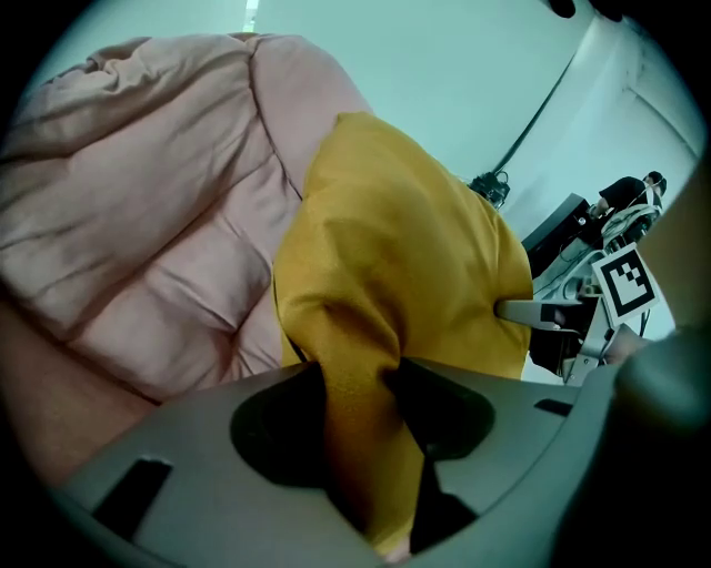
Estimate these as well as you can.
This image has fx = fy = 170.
Pick the farther one: the surface at (384,244) or the surface at (254,257).
surface at (254,257)
Pick the farther one: the surface at (252,159) or the surface at (392,244).
surface at (252,159)
Pick the farther one: the surface at (222,252) or the surface at (328,236).
surface at (222,252)
